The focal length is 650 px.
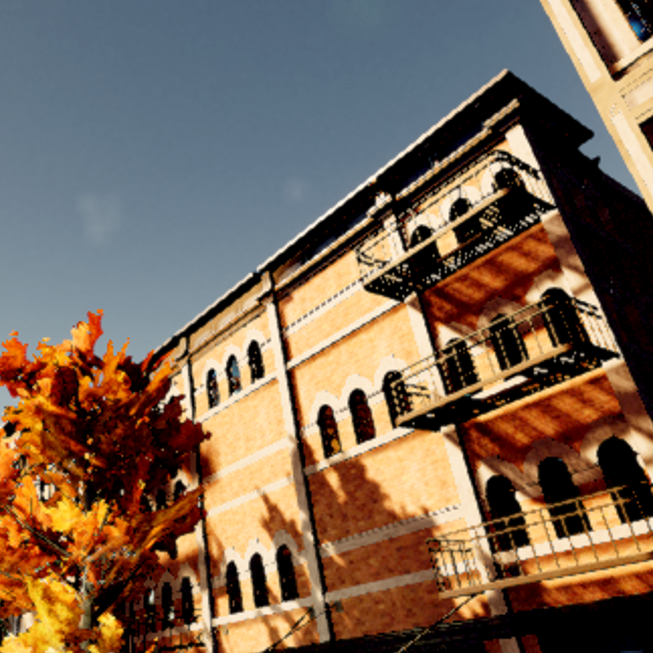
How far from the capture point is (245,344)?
1676 cm

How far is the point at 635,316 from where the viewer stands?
11.8 metres

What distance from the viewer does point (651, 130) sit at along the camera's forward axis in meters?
9.31

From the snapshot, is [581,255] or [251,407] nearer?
[581,255]

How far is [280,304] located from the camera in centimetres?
1603

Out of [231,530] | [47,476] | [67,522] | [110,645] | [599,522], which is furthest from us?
[231,530]

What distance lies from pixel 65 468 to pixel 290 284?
6.60m

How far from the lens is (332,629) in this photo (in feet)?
42.6

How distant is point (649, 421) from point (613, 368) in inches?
34.1

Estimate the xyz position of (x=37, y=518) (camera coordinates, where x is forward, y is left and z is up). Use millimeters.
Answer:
(13100, 6085, -4004)

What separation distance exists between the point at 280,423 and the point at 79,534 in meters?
5.62

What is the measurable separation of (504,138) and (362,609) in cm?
916

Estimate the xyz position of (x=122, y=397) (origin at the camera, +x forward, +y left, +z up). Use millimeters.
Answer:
(13251, 4336, -1475)

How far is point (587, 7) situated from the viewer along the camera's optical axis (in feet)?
33.9

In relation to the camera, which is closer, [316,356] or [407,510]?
[407,510]

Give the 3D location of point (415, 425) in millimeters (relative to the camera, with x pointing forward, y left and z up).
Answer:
(11389, -1448, -1674)

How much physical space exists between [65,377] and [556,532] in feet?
30.1

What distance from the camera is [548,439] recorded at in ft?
34.6

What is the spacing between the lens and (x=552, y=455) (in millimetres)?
10481

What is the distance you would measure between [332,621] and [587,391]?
22.1 ft

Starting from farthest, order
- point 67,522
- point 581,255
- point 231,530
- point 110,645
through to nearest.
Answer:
point 231,530
point 67,522
point 110,645
point 581,255

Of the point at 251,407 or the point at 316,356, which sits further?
the point at 251,407

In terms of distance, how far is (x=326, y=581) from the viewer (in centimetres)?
1336
